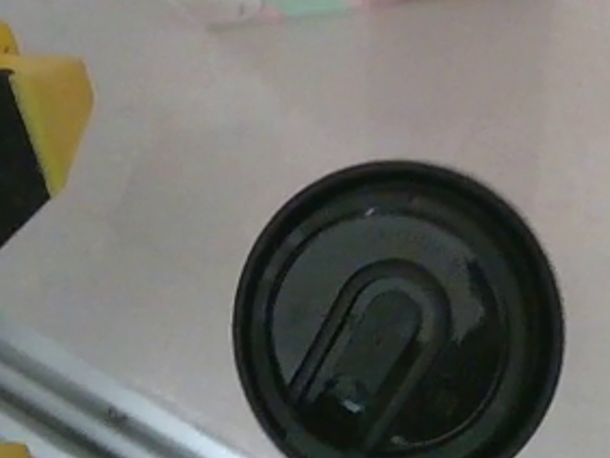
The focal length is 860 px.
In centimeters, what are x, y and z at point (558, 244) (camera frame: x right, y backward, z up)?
(9.7, -32.0, -0.6)

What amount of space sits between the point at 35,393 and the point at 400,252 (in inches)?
8.71

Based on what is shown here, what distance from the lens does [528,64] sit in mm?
328

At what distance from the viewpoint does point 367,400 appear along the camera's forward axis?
21.1 cm

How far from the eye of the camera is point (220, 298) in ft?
1.166

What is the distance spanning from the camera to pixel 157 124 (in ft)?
1.213

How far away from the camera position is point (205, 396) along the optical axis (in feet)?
1.160

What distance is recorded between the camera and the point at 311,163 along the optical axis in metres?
0.350

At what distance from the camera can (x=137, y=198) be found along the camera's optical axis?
1.212ft

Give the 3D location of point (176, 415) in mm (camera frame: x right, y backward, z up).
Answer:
(-51, -356, -75)

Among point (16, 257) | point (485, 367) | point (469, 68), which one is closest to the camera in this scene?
point (485, 367)

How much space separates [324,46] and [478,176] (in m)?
0.085

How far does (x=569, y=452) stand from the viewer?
1.025 feet

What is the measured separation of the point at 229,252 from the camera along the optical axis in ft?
1.169

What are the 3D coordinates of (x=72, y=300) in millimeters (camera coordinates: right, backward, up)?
(-97, -373, -30)

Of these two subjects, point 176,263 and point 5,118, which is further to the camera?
point 176,263

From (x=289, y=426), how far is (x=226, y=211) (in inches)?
6.18

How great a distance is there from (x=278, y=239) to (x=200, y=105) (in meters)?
0.152

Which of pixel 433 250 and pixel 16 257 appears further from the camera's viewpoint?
pixel 16 257

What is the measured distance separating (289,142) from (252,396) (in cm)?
15.0

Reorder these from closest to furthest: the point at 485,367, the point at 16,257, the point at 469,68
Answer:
the point at 485,367, the point at 469,68, the point at 16,257

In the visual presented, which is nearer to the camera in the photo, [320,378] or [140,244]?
[320,378]

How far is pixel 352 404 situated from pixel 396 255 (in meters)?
0.038
